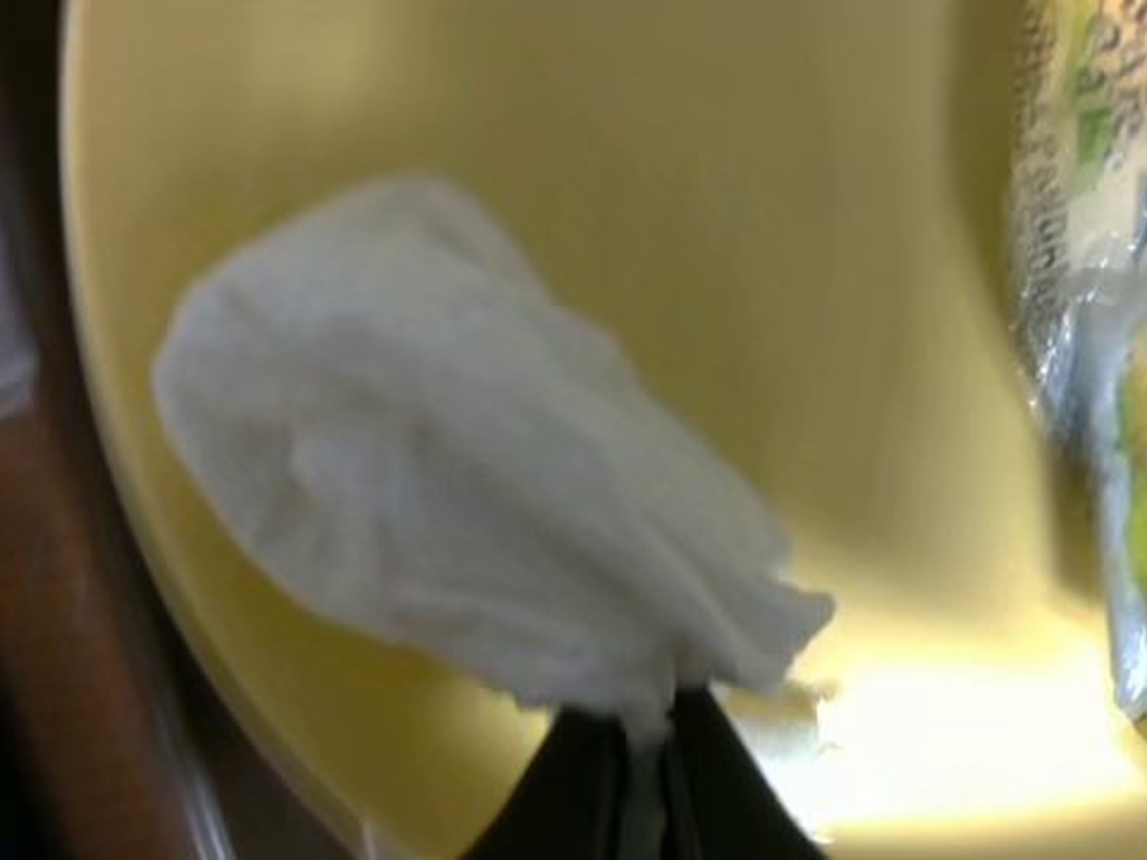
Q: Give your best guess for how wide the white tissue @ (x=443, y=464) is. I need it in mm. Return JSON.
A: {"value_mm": 44}
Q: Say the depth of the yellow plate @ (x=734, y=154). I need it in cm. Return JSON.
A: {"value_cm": 9}
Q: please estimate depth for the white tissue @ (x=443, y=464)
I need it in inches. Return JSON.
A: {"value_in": 3}
